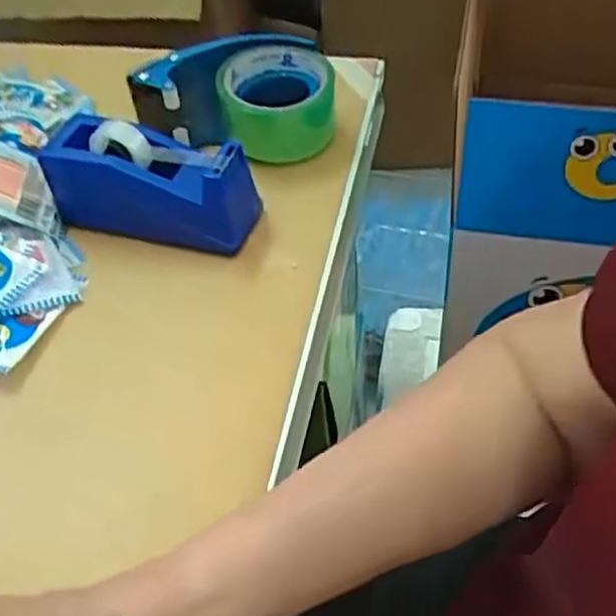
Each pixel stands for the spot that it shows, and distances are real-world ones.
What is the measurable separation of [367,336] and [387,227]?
20.4cm

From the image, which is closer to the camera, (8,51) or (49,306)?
(49,306)

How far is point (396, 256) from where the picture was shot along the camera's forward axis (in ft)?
3.861

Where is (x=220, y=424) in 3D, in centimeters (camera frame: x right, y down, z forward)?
(-6.2, 8.3, 51.9)

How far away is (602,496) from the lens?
29.9cm

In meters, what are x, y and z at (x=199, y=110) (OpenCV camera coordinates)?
(-0.090, -0.164, 0.617)

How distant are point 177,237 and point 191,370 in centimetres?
10.5

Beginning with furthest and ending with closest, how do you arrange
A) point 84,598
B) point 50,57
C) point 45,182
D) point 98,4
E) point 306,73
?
1. point 98,4
2. point 50,57
3. point 306,73
4. point 45,182
5. point 84,598

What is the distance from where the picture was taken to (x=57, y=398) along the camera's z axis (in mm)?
494

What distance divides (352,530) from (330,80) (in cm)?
41.3

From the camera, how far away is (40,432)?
0.489m

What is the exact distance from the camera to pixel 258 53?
620mm

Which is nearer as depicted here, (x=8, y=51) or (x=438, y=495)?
(x=438, y=495)

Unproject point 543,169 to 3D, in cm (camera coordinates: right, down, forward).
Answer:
(15.5, -9.1, 48.2)

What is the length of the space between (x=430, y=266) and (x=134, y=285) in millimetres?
681

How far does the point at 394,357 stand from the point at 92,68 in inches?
19.25

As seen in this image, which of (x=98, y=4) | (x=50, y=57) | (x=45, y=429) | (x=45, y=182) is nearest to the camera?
(x=45, y=429)

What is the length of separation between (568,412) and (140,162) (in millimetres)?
343

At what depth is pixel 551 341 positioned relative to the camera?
366 millimetres

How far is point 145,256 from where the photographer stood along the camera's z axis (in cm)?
55.9

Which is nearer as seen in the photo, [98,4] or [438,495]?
[438,495]

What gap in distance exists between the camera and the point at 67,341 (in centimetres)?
50.9

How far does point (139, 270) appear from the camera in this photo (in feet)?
1.808
